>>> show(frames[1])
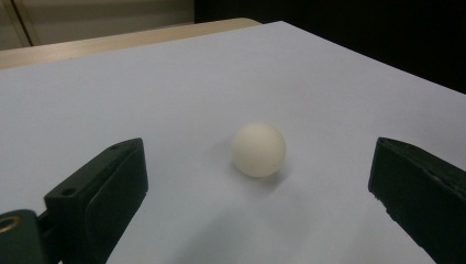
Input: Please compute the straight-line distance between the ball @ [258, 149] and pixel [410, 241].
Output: 11.9 centimetres
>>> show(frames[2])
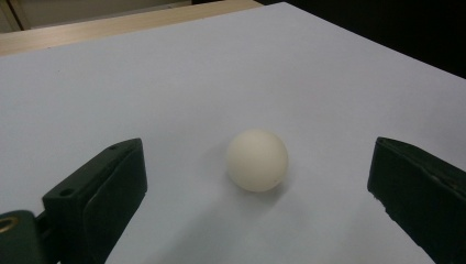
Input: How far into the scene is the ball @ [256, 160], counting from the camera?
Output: The depth is 13.7 centimetres.
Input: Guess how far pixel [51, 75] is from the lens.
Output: Looks like 21.6 centimetres.
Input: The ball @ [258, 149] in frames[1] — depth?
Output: Roughly 15.8 centimetres.
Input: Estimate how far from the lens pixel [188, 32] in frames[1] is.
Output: It's 44.0 centimetres away.
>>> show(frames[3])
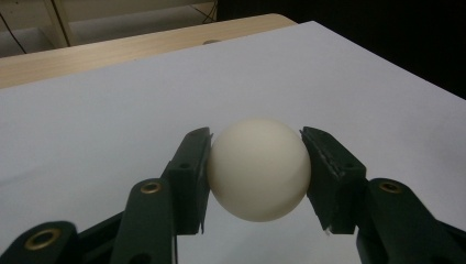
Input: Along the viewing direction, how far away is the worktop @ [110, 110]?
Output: 24.7 centimetres from the camera.
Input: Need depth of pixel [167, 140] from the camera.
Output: That's 23.3 centimetres.
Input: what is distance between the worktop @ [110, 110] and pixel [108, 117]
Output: Around 1.2 centimetres.
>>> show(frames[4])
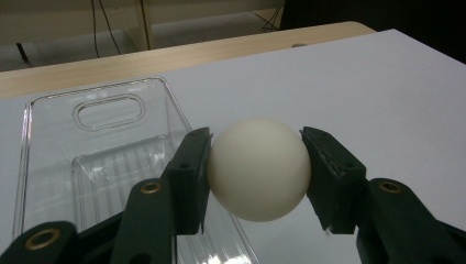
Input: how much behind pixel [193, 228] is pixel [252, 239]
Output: By about 11.5 centimetres.
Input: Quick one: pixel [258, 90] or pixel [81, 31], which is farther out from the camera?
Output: Probably pixel [81, 31].
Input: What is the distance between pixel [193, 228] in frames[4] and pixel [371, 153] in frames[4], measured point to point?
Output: My estimate is 25.8 centimetres.
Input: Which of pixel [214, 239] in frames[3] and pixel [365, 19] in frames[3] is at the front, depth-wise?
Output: Pixel [214, 239] in frames[3] is nearer.
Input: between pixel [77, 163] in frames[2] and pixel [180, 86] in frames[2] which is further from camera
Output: Pixel [180, 86] in frames[2] is further away.
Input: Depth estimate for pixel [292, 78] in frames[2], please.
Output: It's about 26.8 centimetres away.
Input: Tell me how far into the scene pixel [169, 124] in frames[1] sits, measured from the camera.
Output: It's about 21.2 centimetres away.
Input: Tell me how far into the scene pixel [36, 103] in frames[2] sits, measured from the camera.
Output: Estimated at 19.0 centimetres.
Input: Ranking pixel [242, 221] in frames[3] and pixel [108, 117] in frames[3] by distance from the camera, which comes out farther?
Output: Pixel [108, 117] in frames[3] lies farther out.
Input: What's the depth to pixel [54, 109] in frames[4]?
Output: Pixel [54, 109] in frames[4] sits about 18.3 centimetres away.
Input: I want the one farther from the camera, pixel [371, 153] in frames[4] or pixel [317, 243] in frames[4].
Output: It would be pixel [371, 153] in frames[4].
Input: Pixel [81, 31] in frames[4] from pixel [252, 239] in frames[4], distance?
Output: Straight line: 136.5 centimetres.
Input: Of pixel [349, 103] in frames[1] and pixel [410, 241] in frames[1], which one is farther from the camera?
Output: Pixel [349, 103] in frames[1], I'd say.
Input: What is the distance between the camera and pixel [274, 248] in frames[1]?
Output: About 14.2 centimetres.
